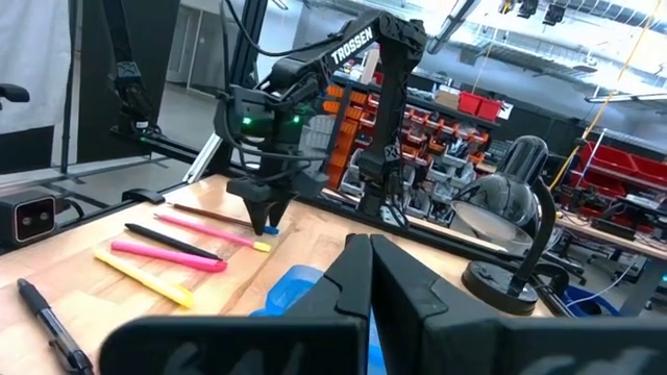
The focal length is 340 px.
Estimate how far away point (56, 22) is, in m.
1.785
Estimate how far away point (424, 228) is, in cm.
77.5
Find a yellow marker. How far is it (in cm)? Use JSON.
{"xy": [174, 292], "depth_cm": 34.9}
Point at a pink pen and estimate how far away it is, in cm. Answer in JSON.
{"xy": [206, 265], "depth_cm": 41.2}
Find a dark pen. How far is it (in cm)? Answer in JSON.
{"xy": [77, 358], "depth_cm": 25.3}
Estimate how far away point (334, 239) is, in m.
0.616
